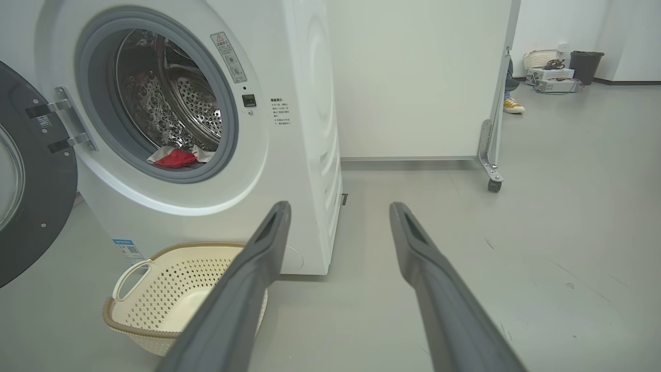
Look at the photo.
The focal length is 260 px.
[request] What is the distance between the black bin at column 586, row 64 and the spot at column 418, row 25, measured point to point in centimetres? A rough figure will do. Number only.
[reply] 275
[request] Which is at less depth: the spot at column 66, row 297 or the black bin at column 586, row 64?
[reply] spot at column 66, row 297
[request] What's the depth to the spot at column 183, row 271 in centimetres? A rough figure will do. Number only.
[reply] 66
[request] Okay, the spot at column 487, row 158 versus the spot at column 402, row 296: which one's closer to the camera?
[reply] spot at column 402, row 296
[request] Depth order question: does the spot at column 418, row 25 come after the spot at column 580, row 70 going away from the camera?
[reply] Nope
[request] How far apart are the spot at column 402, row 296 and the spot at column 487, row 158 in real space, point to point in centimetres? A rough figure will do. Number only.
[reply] 79
